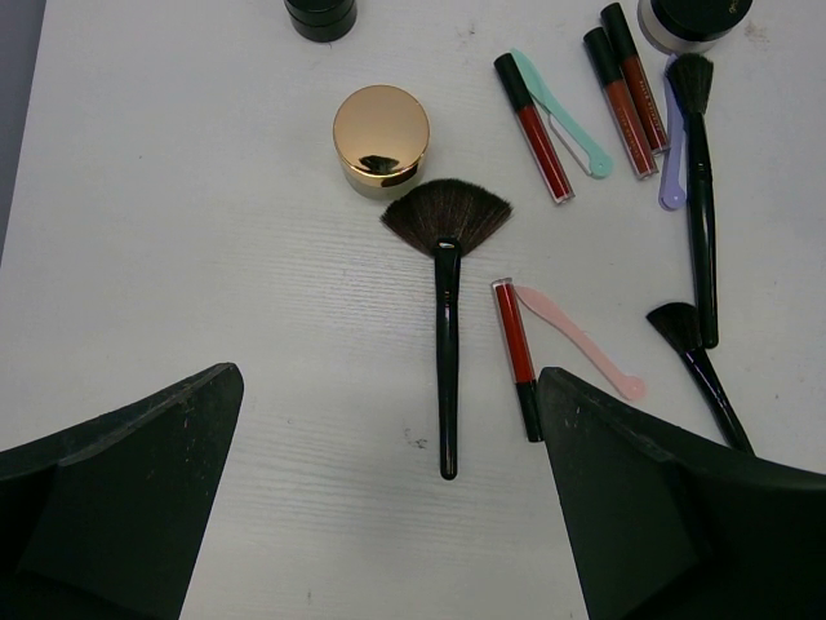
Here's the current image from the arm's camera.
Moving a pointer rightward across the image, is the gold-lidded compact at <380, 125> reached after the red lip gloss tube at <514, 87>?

no

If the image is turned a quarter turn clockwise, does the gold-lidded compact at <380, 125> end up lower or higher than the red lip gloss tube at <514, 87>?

higher

